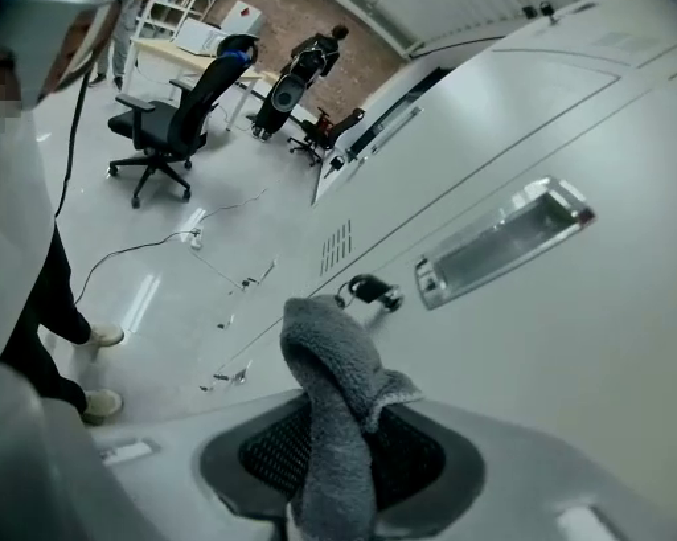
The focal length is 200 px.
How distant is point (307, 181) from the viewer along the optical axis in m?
2.737

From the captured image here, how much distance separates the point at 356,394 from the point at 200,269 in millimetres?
1360

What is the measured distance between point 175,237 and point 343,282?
140.0 centimetres

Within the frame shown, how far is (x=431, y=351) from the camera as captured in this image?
3.83 inches

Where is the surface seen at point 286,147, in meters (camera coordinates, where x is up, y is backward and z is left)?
(1.963, -2.907, 0.829)

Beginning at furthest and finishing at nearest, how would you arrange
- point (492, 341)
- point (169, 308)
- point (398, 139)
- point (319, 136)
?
1. point (319, 136)
2. point (169, 308)
3. point (398, 139)
4. point (492, 341)

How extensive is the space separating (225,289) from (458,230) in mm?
1319

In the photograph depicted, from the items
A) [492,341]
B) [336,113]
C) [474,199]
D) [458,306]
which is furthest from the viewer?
[336,113]

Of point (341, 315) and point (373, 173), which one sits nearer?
point (341, 315)

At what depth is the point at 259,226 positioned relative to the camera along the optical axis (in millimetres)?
1661

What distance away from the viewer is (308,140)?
3229 mm

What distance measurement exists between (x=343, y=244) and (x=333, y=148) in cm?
387.8

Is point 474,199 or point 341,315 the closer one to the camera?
point 341,315

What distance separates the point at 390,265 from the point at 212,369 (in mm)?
871

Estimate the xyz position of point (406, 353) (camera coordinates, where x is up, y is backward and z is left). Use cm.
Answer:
(-5.0, -10.9, -4.1)

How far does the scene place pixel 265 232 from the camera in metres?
1.674

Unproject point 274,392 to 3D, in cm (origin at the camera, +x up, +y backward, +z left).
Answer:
(-15.0, -21.5, 8.1)

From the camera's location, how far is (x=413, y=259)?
14.3cm

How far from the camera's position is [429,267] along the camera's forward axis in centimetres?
12.7

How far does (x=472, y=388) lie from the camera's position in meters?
0.071

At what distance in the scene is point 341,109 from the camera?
3409 millimetres

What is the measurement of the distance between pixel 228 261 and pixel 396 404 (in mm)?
1446

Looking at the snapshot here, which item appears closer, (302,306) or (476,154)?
(302,306)
